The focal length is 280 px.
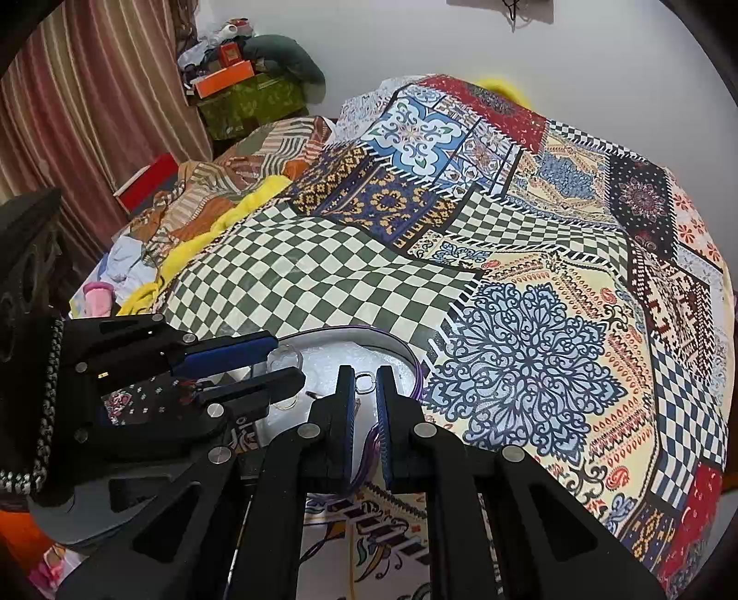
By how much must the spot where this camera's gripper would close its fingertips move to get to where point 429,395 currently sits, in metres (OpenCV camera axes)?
(0.042, 0.019, 0.035)

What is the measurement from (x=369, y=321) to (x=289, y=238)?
118mm

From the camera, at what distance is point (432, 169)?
331 mm

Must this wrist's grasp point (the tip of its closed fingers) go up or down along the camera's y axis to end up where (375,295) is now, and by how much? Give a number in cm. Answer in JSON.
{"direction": "up", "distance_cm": 4.4}

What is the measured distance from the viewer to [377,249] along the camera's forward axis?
10.19 inches

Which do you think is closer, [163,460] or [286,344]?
[163,460]

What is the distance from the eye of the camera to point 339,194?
0.320 meters

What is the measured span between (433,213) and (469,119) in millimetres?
209

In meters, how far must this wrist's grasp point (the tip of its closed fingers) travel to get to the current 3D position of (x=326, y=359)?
0.048

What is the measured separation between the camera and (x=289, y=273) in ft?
0.776

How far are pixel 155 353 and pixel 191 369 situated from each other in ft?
0.068

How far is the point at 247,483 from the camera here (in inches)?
2.55

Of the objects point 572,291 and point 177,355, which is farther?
point 572,291

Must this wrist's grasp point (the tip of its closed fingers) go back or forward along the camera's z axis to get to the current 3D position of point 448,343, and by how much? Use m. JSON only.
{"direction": "forward", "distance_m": 0.046}

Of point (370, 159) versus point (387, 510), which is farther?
point (370, 159)

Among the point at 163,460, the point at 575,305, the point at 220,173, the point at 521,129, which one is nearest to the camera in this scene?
the point at 163,460

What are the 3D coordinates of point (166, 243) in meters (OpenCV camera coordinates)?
(-0.472, -0.152, 0.570)

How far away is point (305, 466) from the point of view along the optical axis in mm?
69

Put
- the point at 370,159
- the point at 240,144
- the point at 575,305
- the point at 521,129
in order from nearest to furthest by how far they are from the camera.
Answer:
the point at 575,305 < the point at 370,159 < the point at 521,129 < the point at 240,144

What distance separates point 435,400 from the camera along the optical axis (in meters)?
0.162

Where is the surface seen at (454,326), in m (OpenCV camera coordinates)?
(0.061, 0.014, 0.178)

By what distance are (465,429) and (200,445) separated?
0.447 feet

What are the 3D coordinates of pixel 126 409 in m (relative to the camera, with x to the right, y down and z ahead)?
(-0.219, 0.098, 0.187)

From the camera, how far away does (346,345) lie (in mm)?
175

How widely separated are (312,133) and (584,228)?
30.89 inches

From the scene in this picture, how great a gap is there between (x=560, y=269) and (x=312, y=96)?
1.660 meters

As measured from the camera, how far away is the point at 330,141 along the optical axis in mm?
416
